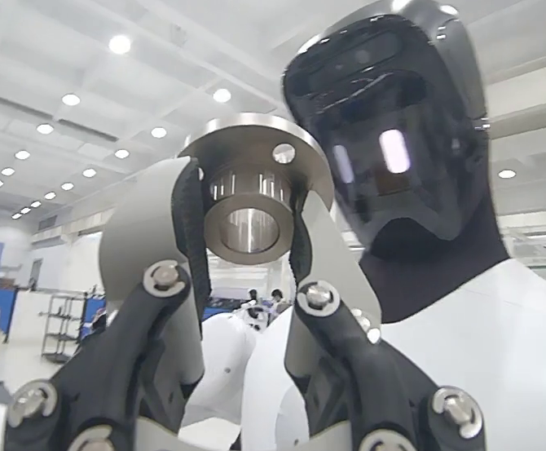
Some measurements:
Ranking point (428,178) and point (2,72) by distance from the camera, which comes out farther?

Point (2,72)

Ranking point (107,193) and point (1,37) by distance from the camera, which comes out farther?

Point (107,193)

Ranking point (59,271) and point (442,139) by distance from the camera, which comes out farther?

Point (59,271)

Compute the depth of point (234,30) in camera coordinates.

5.07 meters

